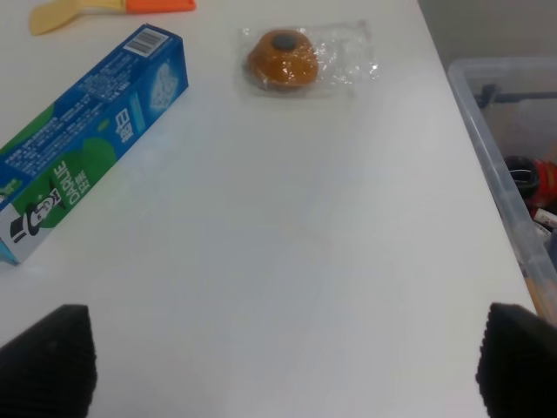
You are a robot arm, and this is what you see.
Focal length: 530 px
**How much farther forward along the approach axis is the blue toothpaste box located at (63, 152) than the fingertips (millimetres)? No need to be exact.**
291 millimetres

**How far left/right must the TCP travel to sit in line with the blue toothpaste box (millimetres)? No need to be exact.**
left 156 millimetres

